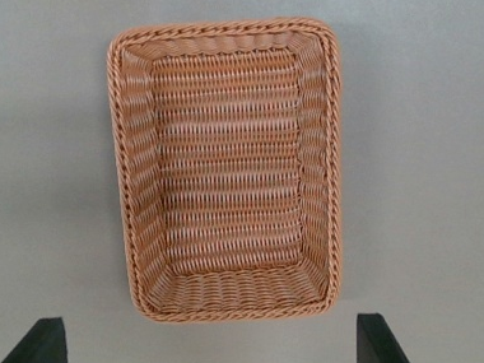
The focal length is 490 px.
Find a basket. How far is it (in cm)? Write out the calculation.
Location: (226, 116)
Endpoints: (221, 23), (238, 319)
Size in the image = √((238 - 221)² + (319 - 23)²) = 296 px
Real size ≈ 33.8 cm
Distance from the camera = focal length × real size / size in the image = 490 × 33.8 / 296 = 56.0 cm
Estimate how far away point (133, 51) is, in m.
0.541
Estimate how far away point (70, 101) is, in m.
0.586
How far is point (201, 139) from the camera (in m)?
0.590
